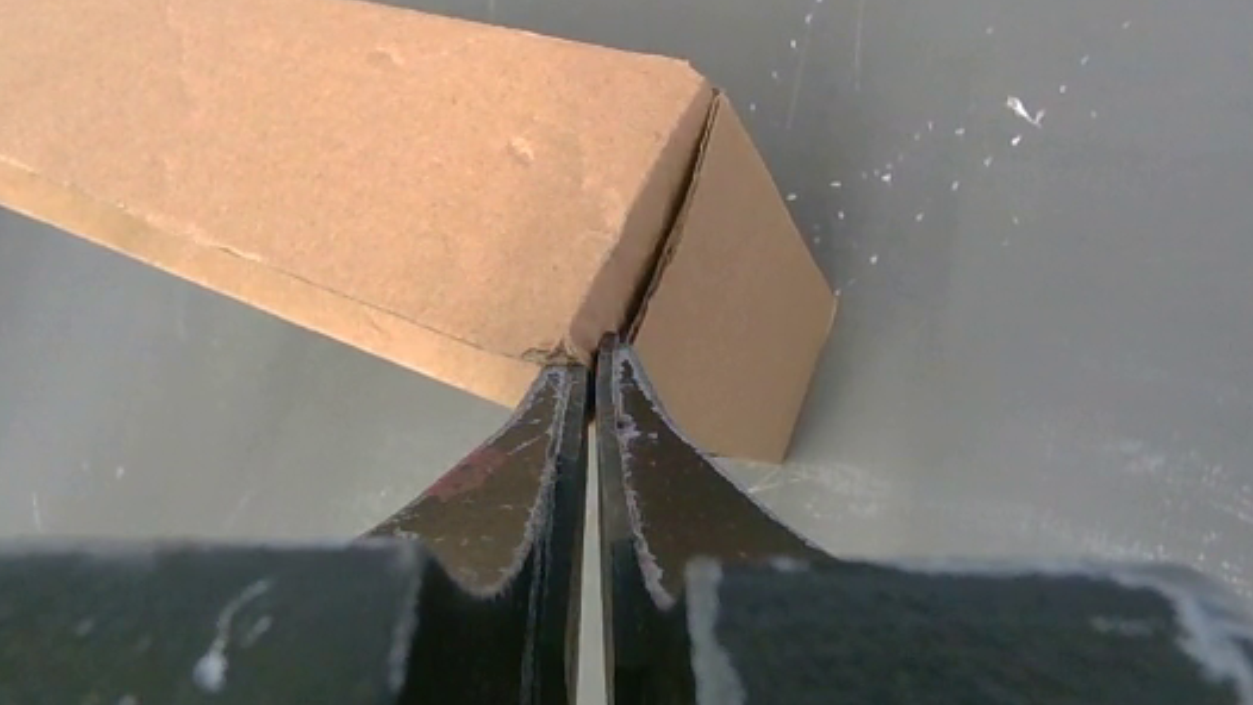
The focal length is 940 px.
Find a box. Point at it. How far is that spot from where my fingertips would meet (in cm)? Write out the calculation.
Where the fingertips would meet: at (595, 363), depth ≈ 14.9 cm
Box: at (463, 198), depth ≈ 16.7 cm
Ahead = object depth - fingertip depth = 16.7 - 14.9 = 1.8 cm
Right of the fingertips ≈ -2.4 cm
Down from the fingertips ≈ -2.7 cm
Straight-line distance = sqrt(ahead^2 + right^2 + down^2) = sqrt(1.8^2 + (-2.4)^2 + (-2.7)^2) = 4.0 cm
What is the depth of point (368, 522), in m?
0.36
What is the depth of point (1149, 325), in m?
0.29
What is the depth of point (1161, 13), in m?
0.31
